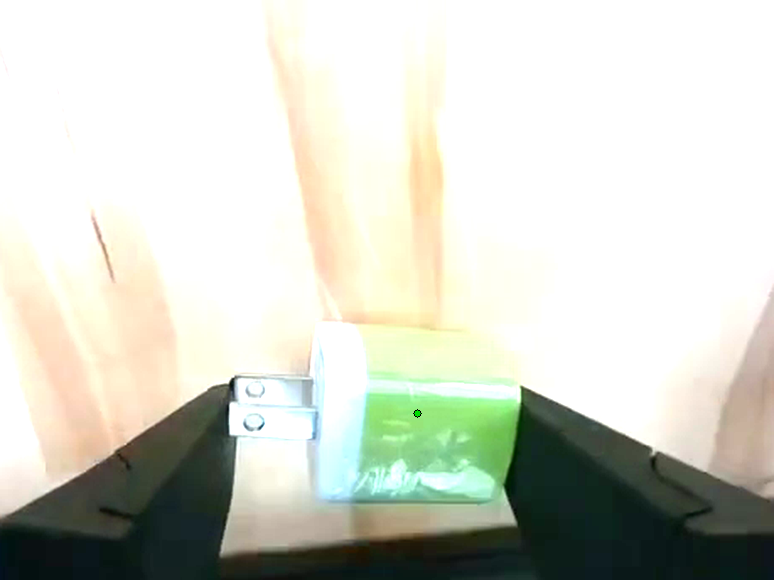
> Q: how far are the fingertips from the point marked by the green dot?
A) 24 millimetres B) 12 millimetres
A)
